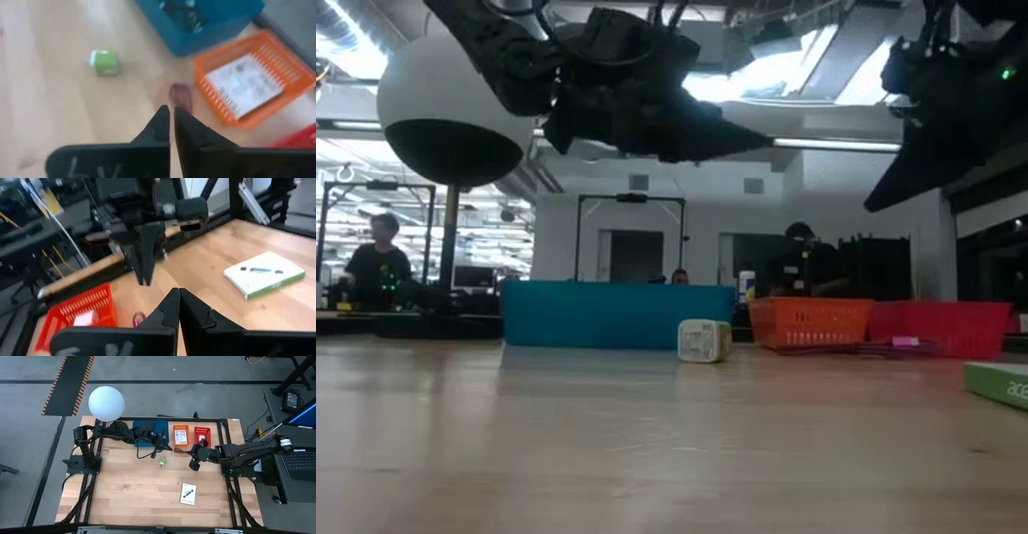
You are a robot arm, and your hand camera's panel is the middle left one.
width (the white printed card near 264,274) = 0.126 m
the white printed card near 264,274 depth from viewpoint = 0.320 m
